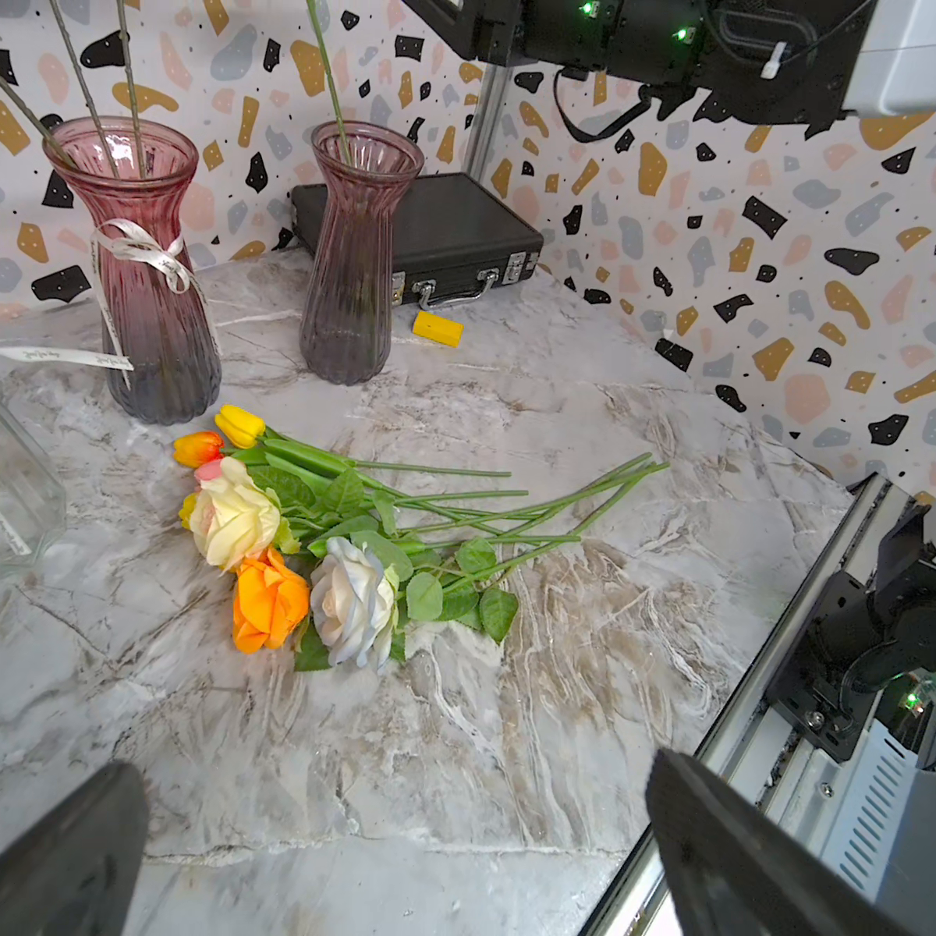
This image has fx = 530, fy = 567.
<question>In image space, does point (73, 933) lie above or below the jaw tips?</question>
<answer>below</answer>
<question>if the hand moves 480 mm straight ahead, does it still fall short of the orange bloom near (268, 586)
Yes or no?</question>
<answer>no</answer>
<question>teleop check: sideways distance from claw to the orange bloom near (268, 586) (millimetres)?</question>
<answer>93 mm left</answer>
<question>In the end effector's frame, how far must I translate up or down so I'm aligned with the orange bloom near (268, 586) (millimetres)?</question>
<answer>143 mm down</answer>
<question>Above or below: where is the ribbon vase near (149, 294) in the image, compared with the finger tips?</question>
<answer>above</answer>
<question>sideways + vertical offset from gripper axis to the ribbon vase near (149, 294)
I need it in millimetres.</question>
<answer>188 mm left and 31 mm up</answer>
